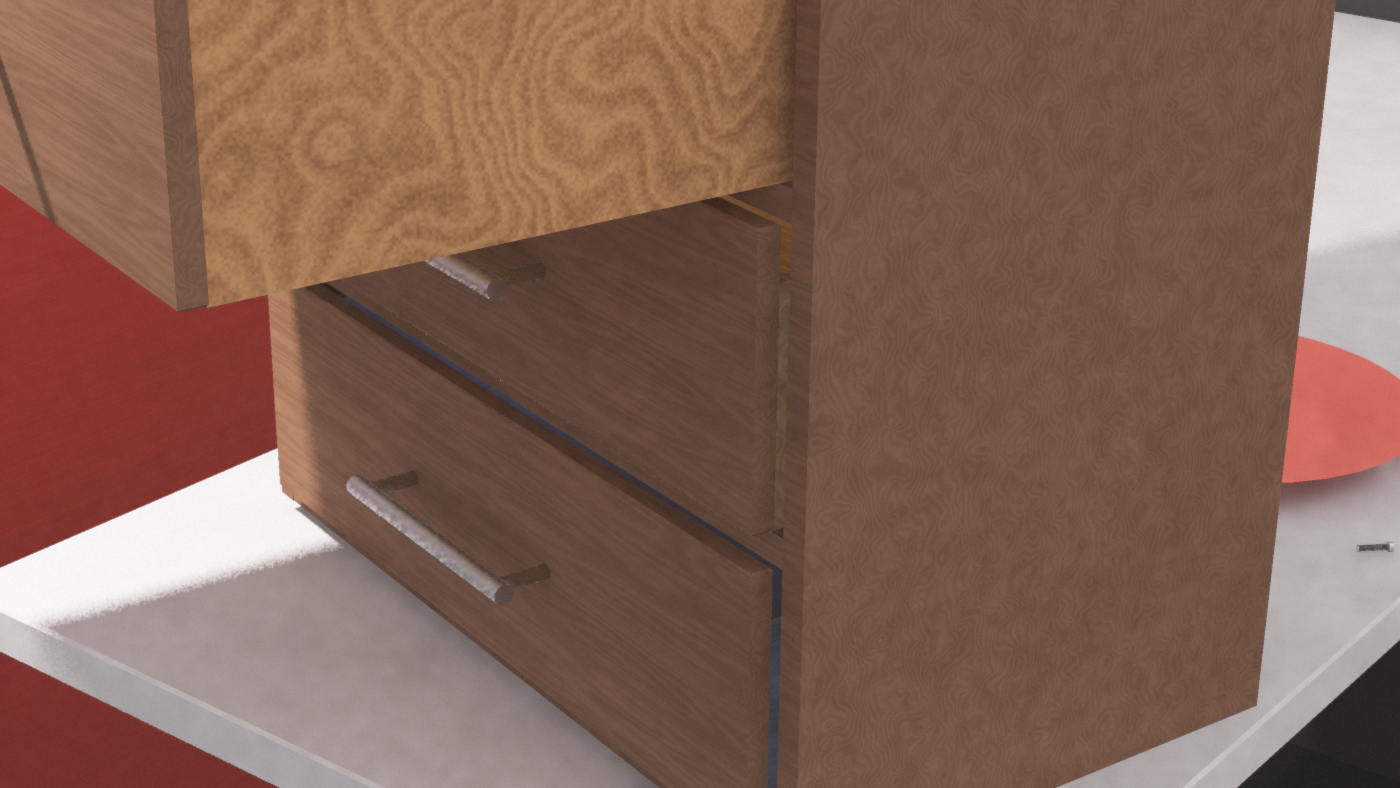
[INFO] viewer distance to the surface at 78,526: 1.92 m
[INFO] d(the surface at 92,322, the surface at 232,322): 0.14 m
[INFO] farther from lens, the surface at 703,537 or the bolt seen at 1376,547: the bolt seen at 1376,547
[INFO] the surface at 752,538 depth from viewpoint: 1.09 m
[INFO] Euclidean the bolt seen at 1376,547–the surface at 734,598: 0.52 m
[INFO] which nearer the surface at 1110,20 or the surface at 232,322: the surface at 1110,20
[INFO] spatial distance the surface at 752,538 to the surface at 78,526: 0.97 m
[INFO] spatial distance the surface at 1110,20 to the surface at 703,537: 0.28 m
